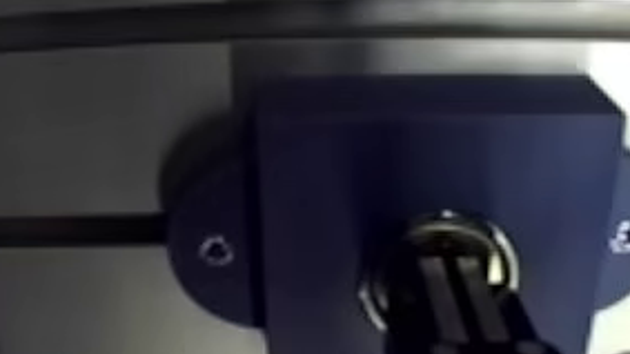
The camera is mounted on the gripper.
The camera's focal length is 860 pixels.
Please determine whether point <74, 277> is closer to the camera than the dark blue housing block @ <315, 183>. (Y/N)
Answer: N
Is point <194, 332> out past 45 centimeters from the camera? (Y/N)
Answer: N
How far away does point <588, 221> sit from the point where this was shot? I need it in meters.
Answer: 0.174 meters.
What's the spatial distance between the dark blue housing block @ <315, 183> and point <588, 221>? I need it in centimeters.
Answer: Around 5.9 centimeters, point to point.
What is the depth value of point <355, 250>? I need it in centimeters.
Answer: Looks like 17.5 centimeters.
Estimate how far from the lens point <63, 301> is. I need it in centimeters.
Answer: 21.0 centimeters.
